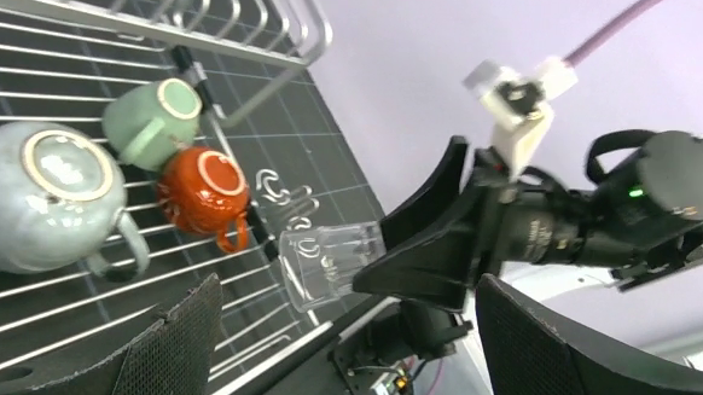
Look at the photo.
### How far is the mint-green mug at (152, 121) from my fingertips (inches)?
about 14.2 in

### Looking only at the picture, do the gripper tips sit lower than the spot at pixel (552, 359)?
no

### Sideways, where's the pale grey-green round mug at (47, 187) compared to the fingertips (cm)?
18.5 cm left

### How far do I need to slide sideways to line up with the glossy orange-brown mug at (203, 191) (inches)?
5.4 in left

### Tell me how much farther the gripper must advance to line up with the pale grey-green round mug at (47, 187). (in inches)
about 4.9 in

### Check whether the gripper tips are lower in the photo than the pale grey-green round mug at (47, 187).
yes

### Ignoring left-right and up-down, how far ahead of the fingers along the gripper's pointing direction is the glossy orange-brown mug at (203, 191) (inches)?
about 8.9 in

